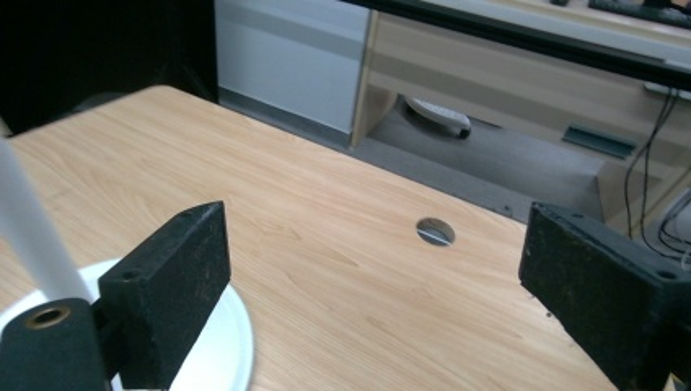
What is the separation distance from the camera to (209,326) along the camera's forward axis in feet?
0.984

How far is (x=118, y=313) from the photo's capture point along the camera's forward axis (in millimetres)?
61

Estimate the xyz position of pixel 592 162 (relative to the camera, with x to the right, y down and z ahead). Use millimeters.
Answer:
(1313, -181, 1853)

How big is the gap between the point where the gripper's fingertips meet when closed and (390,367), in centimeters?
23.8

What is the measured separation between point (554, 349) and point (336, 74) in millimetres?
1328

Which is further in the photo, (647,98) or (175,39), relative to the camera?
(175,39)

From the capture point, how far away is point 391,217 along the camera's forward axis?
1.485 feet

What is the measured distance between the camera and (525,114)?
1254 millimetres

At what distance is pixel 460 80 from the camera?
128.9 centimetres

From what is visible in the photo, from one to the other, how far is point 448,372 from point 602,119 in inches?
47.52

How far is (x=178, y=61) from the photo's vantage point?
54.57 inches

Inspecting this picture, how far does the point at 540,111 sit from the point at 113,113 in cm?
125.6

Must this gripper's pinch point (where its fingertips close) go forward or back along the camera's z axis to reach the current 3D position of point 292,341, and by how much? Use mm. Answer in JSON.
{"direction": "forward", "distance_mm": 197}

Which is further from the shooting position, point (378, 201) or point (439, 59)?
point (439, 59)

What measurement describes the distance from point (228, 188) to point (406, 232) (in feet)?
0.759

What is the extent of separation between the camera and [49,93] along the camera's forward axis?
133.9 cm

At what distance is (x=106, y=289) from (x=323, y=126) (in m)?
1.615

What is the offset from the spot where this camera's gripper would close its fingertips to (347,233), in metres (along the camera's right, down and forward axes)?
(-0.004, 0.036, 0.306)

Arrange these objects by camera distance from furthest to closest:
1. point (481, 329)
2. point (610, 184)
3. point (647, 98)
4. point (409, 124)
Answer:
1. point (409, 124)
2. point (610, 184)
3. point (647, 98)
4. point (481, 329)

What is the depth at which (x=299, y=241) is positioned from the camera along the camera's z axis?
0.399 meters

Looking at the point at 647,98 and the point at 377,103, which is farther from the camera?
the point at 377,103

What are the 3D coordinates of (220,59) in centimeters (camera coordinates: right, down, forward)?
(-59.2, -65.9, 169.4)

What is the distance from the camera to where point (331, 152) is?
549mm

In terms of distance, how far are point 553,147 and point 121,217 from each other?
2.089m

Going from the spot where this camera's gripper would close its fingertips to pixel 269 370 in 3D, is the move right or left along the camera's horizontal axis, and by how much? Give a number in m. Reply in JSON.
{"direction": "left", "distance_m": 0.070}

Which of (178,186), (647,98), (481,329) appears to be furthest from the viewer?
(647,98)

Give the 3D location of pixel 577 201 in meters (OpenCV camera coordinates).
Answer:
(1.043, 0.022, 1.566)
